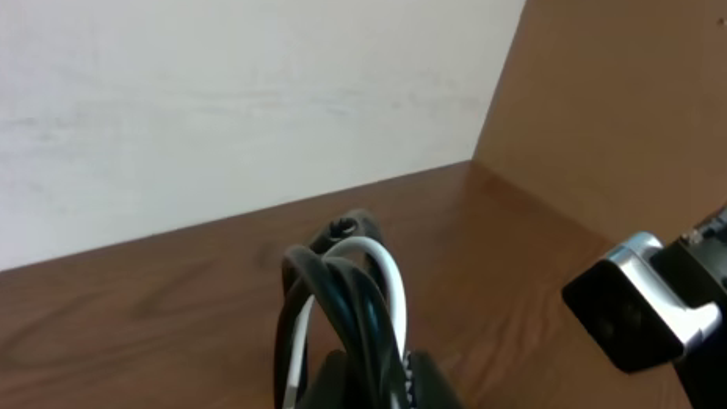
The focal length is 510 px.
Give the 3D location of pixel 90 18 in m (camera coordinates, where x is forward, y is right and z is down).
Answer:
(0.410, -0.218, -0.149)

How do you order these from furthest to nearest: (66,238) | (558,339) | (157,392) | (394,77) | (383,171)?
(383,171)
(394,77)
(558,339)
(66,238)
(157,392)

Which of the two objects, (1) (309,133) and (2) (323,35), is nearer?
(2) (323,35)

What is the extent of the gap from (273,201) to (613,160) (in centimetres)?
53.9

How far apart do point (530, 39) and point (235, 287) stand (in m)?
0.645

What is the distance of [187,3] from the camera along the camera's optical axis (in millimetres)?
458

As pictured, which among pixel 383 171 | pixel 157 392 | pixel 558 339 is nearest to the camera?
pixel 157 392

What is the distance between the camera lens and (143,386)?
15.65 inches

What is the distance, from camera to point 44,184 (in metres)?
0.450

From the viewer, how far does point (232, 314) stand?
1.594 ft

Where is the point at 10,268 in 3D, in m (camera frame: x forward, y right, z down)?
(0.465, -0.317, 0.058)

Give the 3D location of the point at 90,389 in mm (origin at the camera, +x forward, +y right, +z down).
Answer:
(384, -203, 137)

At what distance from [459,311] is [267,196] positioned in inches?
10.86

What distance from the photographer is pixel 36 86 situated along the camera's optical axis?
1.338 ft

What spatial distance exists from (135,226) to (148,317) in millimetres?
120

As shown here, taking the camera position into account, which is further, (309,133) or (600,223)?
(600,223)

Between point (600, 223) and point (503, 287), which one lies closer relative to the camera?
point (503, 287)

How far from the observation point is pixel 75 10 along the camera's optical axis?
1.313 feet

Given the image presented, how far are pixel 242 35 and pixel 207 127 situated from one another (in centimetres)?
10.2

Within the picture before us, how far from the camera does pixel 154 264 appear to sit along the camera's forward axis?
51.9 cm

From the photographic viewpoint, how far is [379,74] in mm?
686

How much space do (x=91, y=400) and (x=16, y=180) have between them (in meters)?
0.195

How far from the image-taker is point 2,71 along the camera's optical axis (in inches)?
15.24
